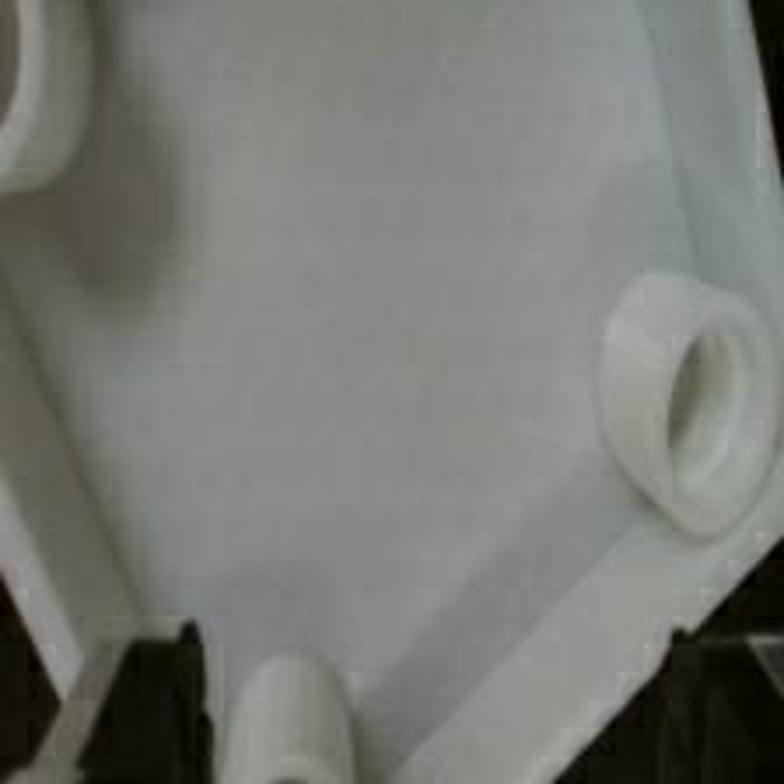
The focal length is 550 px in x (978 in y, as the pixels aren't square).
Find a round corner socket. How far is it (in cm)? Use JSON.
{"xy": [281, 719], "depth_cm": 13.1}
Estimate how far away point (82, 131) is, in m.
0.123
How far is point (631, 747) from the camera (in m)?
0.169
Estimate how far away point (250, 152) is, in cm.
13.0
